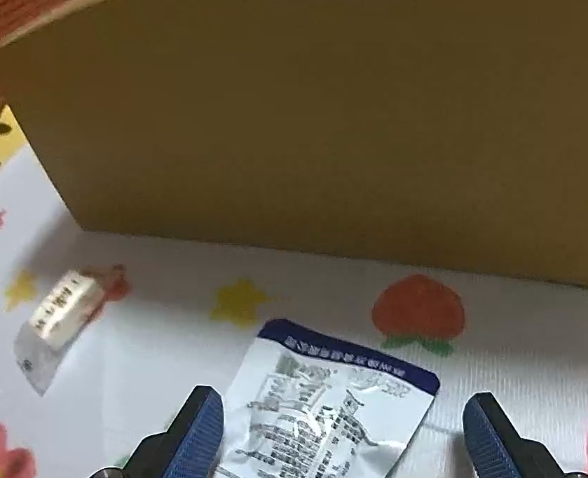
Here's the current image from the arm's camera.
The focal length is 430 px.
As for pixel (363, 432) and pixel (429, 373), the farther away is pixel (429, 373).
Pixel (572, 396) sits 11 cm from the camera.
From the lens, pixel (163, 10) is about 12 cm away.
